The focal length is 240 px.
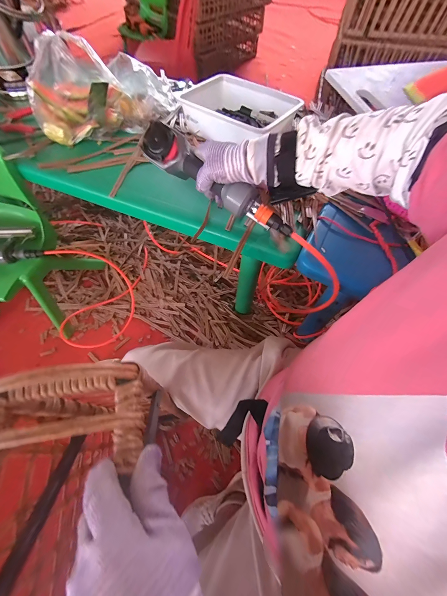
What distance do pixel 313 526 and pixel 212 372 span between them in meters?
0.269

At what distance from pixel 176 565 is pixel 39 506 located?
0.211m

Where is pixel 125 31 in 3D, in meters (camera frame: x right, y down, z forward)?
(-0.684, -1.847, 1.664)

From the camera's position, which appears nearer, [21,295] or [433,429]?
[433,429]

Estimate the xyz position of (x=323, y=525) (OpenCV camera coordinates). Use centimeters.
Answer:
(7.0, 16.0, 16.9)

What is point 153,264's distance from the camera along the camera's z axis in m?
0.991

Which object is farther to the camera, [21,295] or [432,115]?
[21,295]

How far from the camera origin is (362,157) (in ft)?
0.908

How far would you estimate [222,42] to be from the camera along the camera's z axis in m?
1.840

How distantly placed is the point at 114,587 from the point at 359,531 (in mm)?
140

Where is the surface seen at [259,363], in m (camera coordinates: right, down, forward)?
(0.064, 0.120, 0.437)

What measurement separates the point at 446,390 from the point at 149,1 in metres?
2.721

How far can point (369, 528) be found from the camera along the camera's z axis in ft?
0.470

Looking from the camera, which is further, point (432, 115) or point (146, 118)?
point (146, 118)

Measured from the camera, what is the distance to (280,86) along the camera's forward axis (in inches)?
80.59

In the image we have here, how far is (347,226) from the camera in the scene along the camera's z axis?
19.55 inches

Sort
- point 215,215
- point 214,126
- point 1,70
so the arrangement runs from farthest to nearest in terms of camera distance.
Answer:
point 1,70
point 214,126
point 215,215

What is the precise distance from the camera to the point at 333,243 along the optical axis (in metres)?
0.479

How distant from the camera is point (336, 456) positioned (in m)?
0.179

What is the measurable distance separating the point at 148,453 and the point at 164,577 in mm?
65

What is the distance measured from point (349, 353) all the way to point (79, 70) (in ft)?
2.673

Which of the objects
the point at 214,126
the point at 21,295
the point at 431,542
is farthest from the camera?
the point at 21,295

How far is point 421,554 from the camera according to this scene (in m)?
0.121
